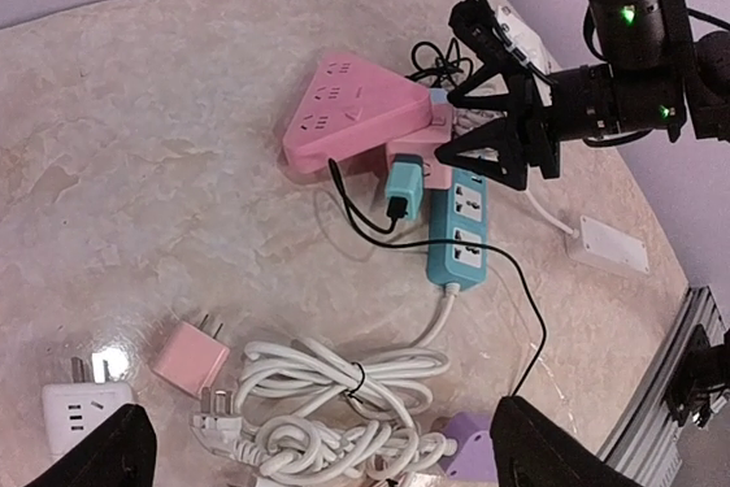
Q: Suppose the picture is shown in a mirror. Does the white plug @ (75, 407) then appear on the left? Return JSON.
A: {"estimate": "no"}
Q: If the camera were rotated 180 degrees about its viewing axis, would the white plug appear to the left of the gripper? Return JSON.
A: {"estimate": "no"}
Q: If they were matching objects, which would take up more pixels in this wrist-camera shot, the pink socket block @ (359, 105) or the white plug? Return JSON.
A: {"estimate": "the white plug"}
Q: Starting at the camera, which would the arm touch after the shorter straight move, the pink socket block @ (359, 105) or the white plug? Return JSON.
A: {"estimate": "the white plug"}
